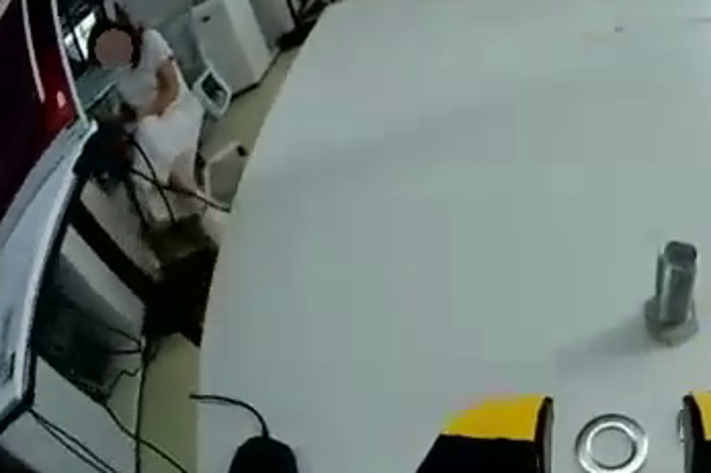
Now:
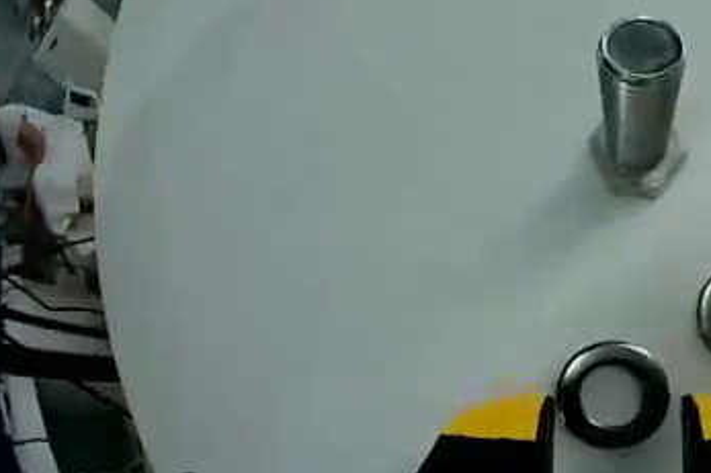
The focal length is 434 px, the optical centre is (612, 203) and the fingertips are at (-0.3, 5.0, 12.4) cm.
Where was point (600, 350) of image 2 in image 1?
[609, 420]
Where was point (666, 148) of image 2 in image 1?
[686, 316]
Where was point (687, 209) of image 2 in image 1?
[690, 358]
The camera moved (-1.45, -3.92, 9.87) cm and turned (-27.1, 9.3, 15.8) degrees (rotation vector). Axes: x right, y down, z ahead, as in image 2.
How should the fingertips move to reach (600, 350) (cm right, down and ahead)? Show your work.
Match in image 1: (609, 420)
Lens distortion: too large to triangulate
Depth ≈ 13.5 cm
Right of the camera ≈ -0.4 cm
Down from the camera ≈ 4.8 cm
Offset = (right, down, depth) − fingertips = (-0.4, 4.8, 13.5) − (-0.3, 5.0, 12.4) = (-0.1, -0.2, 1.1) cm
Between the fingers? maybe
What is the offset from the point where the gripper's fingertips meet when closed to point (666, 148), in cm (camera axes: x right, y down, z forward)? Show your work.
Match in image 1: (686, 316)
Lens distortion: too large to triangulate
Depth ≈ 13.5 cm
Right of the camera = (x − centre x) × depth / focal length = (666 − 612) × 13.5 / 434 = 1.7 cm
Down from the camera = (y − centre y) × depth / focal length = (148 − 203) × 13.5 / 434 = -1.7 cm
Offset = (right, down, depth) − fingertips = (1.7, -1.7, 13.5) − (-0.3, 5.0, 12.4) = (2.0, -6.7, 1.1) cm
Between the fingers? no
